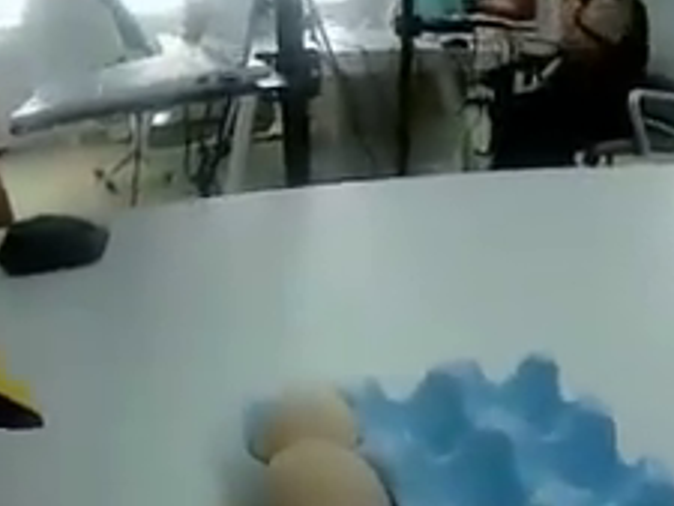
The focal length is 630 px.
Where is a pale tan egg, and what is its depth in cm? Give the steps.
Position in the image: (301, 417)
Endpoints: (258, 428), (353, 414)
Apparent span = √((353 - 258)² + (428 - 414)²) = 96 px
Actual span ≈ 3.6 cm
Distance = focal length × actual span / apparent span = 630 × 3.6 / 96 = 23.6 cm
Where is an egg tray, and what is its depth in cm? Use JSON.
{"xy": [519, 495], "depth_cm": 21.3}
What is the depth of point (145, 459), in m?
0.270
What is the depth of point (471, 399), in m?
0.270
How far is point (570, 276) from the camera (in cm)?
44.7
